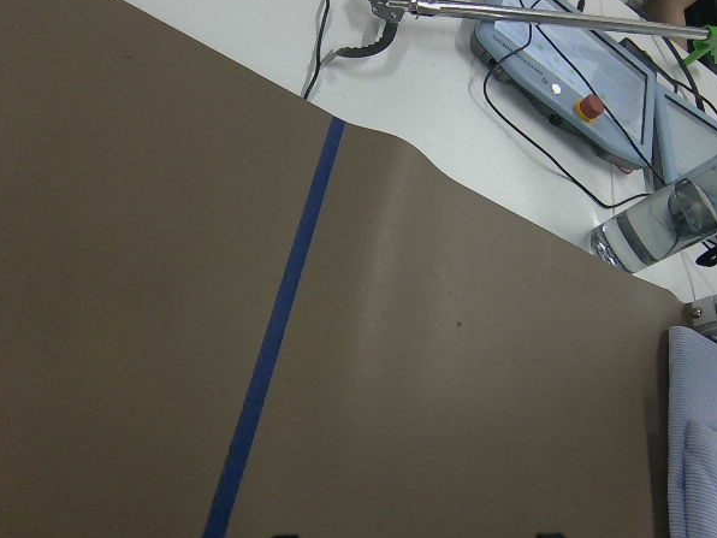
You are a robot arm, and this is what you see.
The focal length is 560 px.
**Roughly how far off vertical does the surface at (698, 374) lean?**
80°

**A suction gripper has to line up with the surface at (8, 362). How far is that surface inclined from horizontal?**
0°

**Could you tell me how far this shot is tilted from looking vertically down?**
37°

